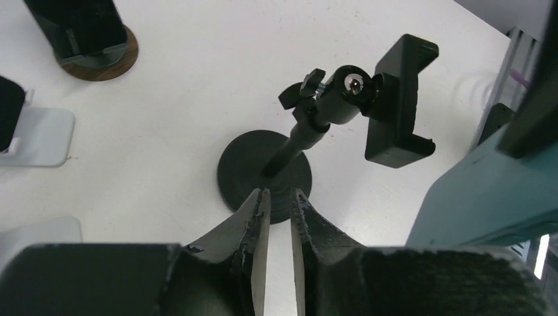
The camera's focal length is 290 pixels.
- depth reading for the dark phone at pixel (99,46): 29.8 centimetres
- the empty clamp holder at pixel (398,99) z-depth: 14.9 centimetres
- depth of the spot at pixel (221,131): 35.2 centimetres
- camera-to-spot at pixel (174,139) distance: 33.6 centimetres
- camera-nearest of the spot at pixel (287,216) and the spot at pixel (315,64): The spot at pixel (287,216)
